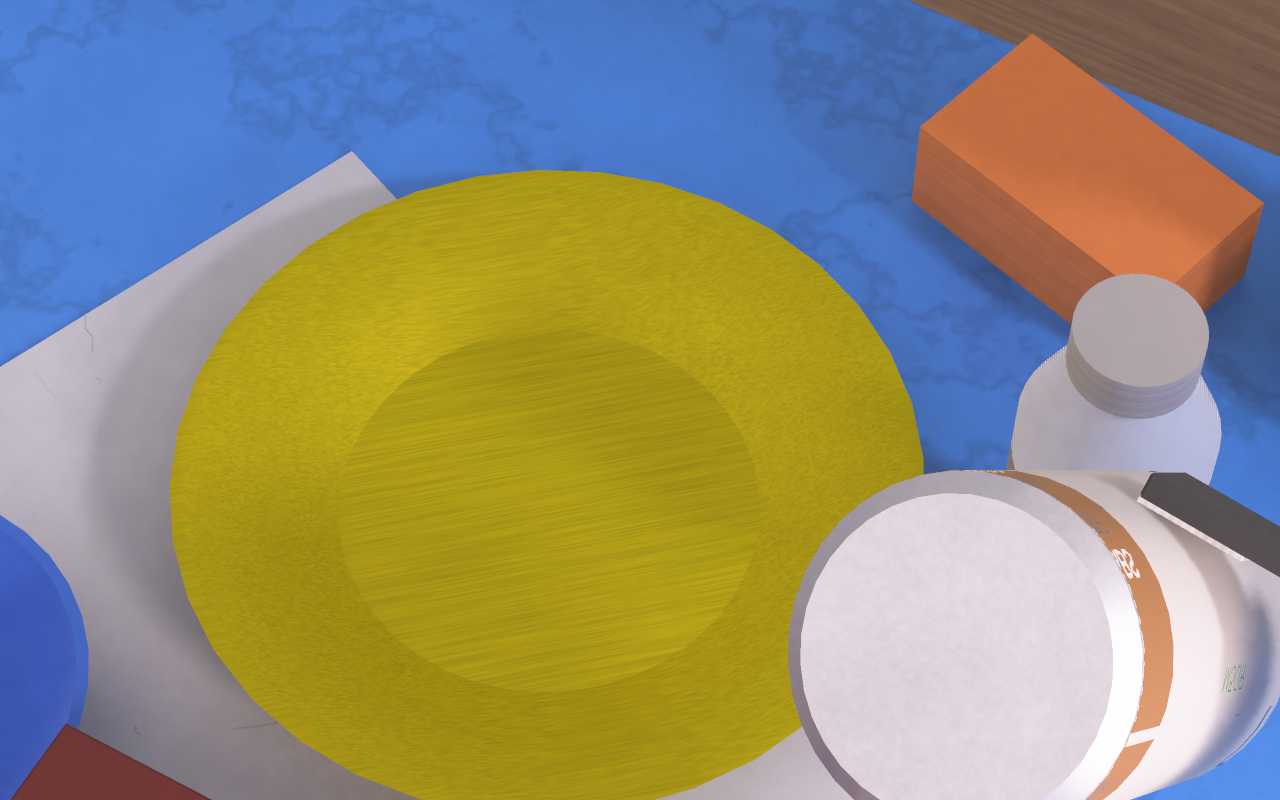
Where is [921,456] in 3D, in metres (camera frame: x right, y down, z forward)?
(0.071, 0.014, 0.812)

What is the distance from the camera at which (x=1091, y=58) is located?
69.20 inches

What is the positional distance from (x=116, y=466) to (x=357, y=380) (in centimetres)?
6.6

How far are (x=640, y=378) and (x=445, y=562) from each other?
0.244 ft

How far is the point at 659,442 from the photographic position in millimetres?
833

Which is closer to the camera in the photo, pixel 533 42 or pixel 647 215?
pixel 647 215

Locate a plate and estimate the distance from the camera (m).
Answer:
(531,485), 0.826 m

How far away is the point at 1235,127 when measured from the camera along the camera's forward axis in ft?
5.68

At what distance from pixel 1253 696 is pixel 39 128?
0.41 m

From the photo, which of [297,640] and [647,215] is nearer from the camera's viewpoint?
[297,640]

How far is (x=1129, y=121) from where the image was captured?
0.85 meters

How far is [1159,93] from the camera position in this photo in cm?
174.4

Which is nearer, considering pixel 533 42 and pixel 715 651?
pixel 715 651

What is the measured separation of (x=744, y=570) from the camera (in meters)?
0.81

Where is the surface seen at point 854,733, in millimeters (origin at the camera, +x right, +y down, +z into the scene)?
(38, 59, 572)

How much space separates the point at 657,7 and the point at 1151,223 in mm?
166

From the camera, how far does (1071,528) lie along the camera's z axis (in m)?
0.56

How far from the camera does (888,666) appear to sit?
1.867 ft
